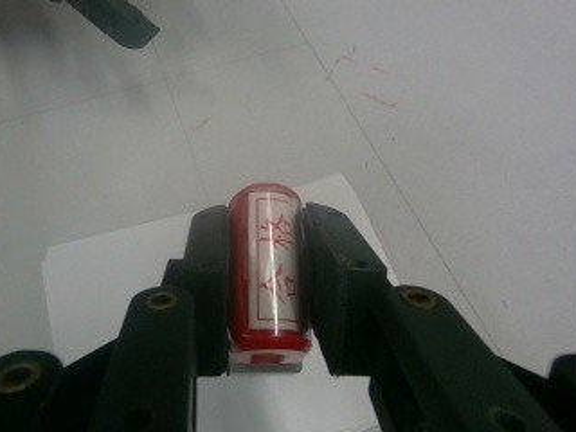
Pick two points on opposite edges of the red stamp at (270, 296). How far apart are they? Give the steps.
Actual size ≈ 4.6 cm
Opposite edges: (270, 184), (270, 368)
Size in pixels = 368 - 184 = 184 px
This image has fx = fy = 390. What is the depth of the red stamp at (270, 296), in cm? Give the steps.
Distance from the camera = focal length * actual size / size in pixels = 390 * 4.6 / 184 = 9.7 cm
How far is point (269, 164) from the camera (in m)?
0.203
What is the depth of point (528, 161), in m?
0.200
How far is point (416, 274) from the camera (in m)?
0.174
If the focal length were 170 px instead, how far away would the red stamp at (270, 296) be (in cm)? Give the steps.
Distance from the camera = focal length * actual size / size in pixels = 170 * 4.6 / 184 = 4.2 cm
